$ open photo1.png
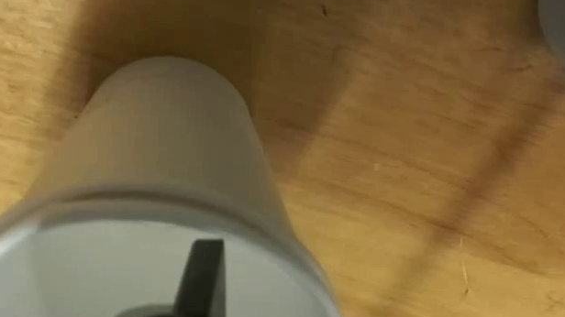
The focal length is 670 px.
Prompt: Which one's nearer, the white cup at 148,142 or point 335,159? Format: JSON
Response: {"value": "white cup at 148,142"}

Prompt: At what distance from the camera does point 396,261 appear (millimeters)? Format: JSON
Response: {"value_mm": 283}

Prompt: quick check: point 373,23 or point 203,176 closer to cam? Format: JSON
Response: {"value": "point 203,176"}

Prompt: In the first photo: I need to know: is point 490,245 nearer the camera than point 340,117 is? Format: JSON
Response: {"value": false}

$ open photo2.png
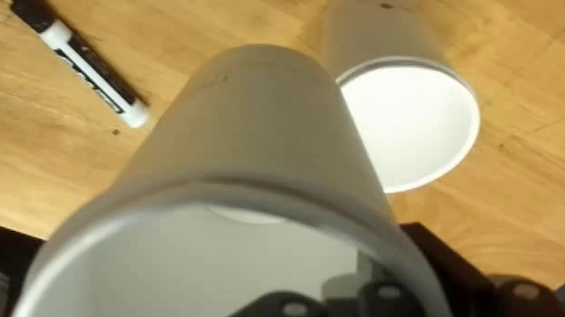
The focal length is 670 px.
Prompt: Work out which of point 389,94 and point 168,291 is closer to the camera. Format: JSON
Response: {"value": "point 168,291"}

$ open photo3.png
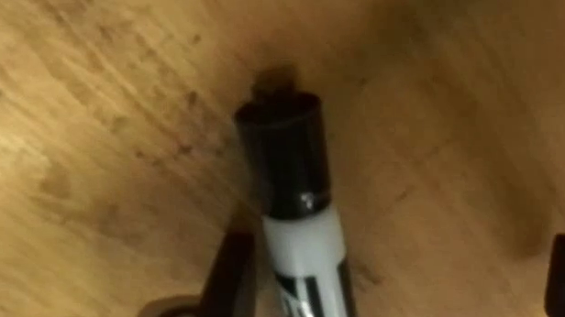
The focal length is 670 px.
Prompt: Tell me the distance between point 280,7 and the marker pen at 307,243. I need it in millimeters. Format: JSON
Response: {"value_mm": 49}

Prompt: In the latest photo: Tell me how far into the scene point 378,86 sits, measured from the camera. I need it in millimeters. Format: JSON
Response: {"value_mm": 147}

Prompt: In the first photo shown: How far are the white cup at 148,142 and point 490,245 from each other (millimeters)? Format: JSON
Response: {"value_mm": 184}

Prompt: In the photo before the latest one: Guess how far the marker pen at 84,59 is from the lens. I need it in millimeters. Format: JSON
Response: {"value_mm": 441}

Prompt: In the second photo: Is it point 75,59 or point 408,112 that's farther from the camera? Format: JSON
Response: {"value": "point 75,59"}

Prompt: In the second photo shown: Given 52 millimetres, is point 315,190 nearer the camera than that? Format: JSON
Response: {"value": false}

